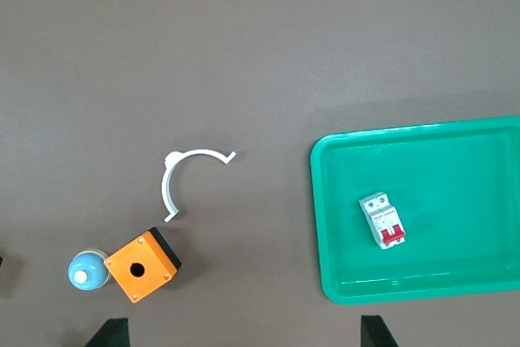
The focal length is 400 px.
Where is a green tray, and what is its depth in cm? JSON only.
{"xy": [459, 179], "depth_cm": 60.2}
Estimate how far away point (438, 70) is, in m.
0.586
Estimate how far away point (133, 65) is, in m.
0.597
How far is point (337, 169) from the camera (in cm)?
60.7
